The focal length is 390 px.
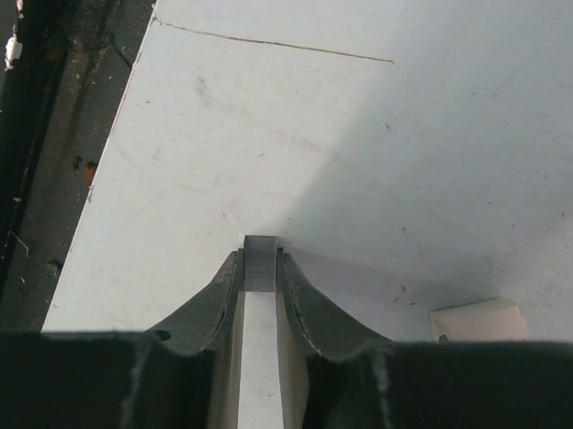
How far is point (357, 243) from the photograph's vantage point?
0.15 meters

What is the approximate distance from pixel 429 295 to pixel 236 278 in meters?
0.09

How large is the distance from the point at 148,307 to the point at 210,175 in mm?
67

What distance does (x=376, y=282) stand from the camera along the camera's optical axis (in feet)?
0.52

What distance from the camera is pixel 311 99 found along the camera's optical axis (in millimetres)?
128

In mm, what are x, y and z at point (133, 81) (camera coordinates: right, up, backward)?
(-51, 44, -125)

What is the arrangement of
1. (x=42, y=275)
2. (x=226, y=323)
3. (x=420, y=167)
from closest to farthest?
(x=226, y=323) → (x=420, y=167) → (x=42, y=275)

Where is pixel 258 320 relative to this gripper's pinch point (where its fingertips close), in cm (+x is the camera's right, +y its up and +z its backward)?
(-0.2, -2.8, -1.5)

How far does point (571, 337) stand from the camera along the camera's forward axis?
0.552ft

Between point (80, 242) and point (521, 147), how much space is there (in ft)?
0.55

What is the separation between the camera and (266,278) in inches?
6.11

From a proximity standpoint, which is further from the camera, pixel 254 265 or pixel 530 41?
pixel 254 265

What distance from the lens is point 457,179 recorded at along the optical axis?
0.14 meters

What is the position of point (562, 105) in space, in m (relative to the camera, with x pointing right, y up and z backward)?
(0.089, 0.036, -0.129)

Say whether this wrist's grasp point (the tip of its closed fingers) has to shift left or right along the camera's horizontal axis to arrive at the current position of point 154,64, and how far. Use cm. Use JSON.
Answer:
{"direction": "left", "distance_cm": 3.3}

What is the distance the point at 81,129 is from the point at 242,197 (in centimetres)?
7.0

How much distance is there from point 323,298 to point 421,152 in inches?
2.69

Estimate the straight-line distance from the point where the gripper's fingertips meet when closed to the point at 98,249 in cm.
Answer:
6.5

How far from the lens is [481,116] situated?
0.13m

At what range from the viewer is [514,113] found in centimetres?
13.0

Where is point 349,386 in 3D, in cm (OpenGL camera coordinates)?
(0.7, -2.0, -4.4)

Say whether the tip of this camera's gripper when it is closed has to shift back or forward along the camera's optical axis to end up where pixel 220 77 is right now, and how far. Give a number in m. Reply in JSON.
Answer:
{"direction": "back", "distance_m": 0.024}

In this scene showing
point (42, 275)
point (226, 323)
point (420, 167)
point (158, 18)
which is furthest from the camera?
point (42, 275)

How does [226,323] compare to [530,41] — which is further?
[530,41]

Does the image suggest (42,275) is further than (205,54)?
Yes

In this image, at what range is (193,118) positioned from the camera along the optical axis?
0.13 metres

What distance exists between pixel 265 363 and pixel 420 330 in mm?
69
